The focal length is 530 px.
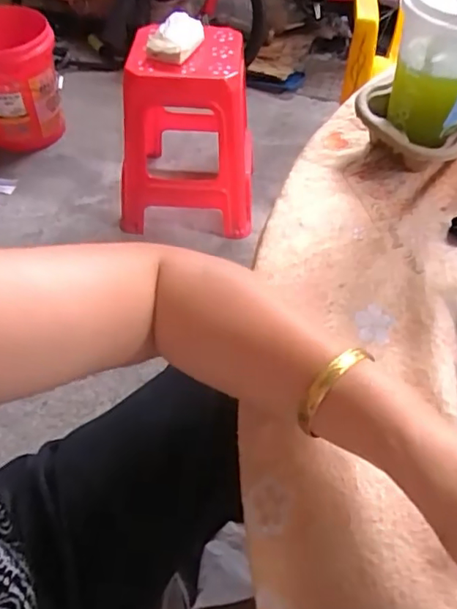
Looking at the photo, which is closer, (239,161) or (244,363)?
(244,363)

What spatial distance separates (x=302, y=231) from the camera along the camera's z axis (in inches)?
16.90

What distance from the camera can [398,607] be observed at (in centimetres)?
27.5

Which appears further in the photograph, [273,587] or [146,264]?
[146,264]

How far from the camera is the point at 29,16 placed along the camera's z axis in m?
1.363

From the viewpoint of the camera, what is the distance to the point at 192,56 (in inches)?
46.05

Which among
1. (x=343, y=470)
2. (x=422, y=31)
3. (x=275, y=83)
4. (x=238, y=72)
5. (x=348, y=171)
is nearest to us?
(x=343, y=470)

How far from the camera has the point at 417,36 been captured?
411mm

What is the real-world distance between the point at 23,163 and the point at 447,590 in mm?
1603

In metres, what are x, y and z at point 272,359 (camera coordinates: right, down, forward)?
(0.024, 0.030, 0.294)

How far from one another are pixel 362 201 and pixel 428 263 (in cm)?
8.7

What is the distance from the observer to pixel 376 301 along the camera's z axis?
1.260 ft

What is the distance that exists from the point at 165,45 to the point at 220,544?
1.015 meters

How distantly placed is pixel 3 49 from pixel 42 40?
6.14 inches

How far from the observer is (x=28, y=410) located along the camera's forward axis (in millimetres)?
1144

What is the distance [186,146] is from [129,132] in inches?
17.47

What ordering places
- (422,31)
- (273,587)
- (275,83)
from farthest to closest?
(275,83) > (422,31) > (273,587)

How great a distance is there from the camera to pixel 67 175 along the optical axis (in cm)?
154.6

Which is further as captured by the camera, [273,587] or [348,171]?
[348,171]

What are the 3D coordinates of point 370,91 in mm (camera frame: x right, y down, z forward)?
(132, -199, 475)

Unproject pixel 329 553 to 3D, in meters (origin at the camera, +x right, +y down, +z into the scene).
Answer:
(0.054, 0.131, 0.290)

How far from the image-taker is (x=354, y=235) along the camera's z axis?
1.393 feet

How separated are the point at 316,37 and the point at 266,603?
2142 millimetres
